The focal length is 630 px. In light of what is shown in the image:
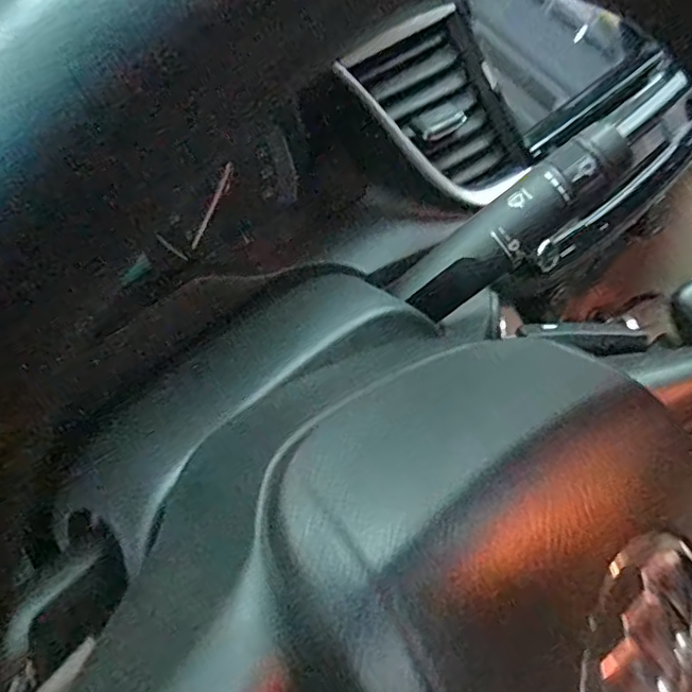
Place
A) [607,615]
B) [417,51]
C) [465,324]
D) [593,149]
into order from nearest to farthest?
[607,615] → [593,149] → [465,324] → [417,51]

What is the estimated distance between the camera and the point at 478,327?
30.9 cm

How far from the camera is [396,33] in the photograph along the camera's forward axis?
14.41 inches

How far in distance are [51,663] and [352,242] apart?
28.2 centimetres

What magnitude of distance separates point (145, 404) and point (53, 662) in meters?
0.117

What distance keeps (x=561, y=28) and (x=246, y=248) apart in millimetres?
237

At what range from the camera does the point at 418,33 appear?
0.372 metres

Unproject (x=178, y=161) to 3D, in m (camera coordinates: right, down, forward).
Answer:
(-0.092, -0.101, 0.345)

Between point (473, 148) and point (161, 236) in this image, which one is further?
point (473, 148)

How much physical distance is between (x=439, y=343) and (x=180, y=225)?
0.540 feet

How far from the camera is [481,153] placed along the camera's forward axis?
0.417 metres

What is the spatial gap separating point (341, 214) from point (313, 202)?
1.9 centimetres

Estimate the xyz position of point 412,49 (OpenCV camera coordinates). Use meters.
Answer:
(0.039, -0.176, 0.373)

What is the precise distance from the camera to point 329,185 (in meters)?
0.393

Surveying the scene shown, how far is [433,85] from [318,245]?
12.1cm

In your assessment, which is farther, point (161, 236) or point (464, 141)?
point (464, 141)

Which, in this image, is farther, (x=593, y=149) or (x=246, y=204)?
(x=246, y=204)

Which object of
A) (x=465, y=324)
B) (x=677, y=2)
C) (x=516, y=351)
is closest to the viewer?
(x=516, y=351)

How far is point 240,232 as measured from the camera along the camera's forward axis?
1.230 ft

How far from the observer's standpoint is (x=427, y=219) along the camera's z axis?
40.0cm

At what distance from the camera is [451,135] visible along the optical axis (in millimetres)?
403

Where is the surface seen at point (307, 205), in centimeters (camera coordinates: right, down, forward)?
(-2.4, -8.8, 39.2)

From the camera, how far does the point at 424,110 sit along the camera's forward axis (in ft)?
1.274
